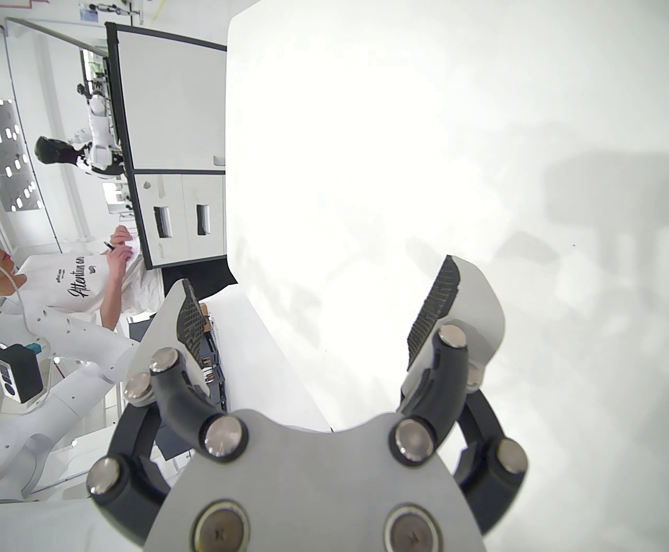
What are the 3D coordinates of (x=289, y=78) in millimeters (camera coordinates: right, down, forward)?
(-48, -255, 334)

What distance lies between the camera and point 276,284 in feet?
1.589

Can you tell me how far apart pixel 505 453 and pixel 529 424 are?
161 millimetres

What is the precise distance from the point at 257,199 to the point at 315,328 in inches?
10.63

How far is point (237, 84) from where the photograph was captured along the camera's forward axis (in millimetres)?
477

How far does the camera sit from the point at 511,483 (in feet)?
0.180

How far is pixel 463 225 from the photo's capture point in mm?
185

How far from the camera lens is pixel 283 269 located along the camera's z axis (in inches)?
17.68

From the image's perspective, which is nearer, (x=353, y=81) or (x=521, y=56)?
(x=521, y=56)

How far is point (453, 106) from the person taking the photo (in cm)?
17.5

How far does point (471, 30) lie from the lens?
0.154m

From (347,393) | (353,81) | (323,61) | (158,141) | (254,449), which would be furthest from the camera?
(158,141)

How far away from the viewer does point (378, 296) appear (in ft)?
0.895

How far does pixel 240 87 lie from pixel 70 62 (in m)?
6.923

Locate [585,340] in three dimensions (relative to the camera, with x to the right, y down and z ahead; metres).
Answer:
(0.156, 0.045, 0.135)

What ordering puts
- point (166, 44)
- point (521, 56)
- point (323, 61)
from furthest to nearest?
point (166, 44)
point (323, 61)
point (521, 56)

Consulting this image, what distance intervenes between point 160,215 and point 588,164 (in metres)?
1.013

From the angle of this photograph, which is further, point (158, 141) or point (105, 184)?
point (105, 184)

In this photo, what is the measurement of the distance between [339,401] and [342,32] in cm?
46.5

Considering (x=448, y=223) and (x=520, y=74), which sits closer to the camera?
(x=520, y=74)

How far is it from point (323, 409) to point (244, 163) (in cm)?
48.8

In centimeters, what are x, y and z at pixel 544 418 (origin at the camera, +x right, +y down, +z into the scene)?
(15.2, 10.7, 15.7)

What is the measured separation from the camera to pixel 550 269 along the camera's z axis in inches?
5.73
